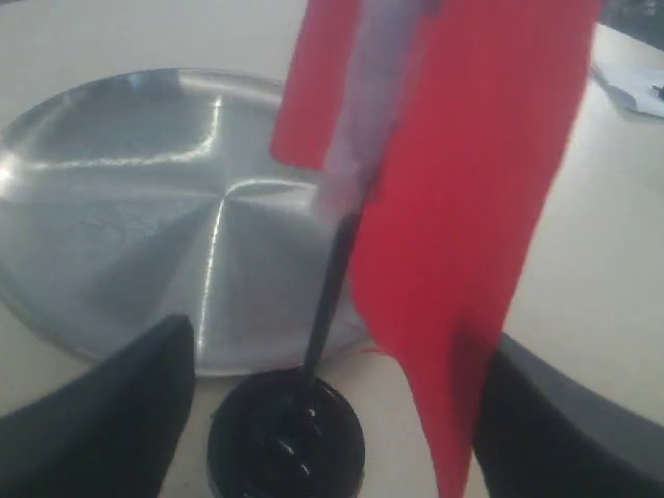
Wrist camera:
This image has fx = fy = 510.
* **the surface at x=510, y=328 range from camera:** 0.294 metres
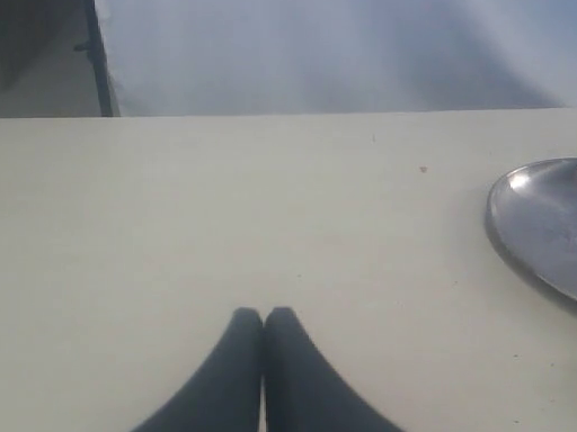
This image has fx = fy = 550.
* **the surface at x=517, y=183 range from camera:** 0.543 metres
